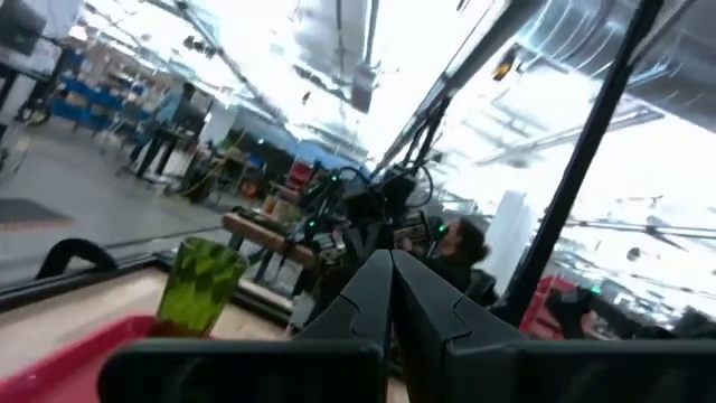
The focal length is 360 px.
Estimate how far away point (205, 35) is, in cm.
540.3
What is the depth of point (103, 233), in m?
3.120
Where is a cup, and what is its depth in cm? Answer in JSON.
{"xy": [209, 266], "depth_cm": 42.9}
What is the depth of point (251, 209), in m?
2.031
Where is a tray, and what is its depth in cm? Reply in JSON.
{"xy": [58, 381], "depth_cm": 34.9}
